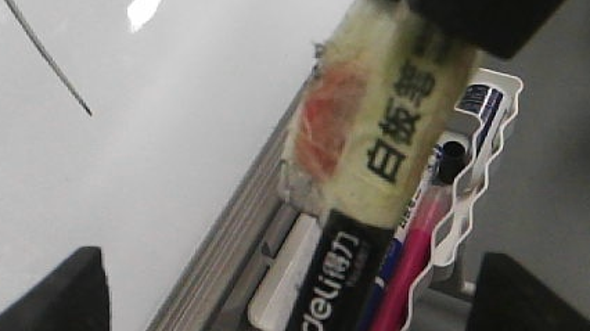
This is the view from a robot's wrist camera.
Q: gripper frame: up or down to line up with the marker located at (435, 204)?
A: Move the gripper down.
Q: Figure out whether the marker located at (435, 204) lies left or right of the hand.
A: I'd say right.
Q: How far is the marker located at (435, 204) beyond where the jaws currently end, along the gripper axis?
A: The marker located at (435, 204): 30.2 centimeters.
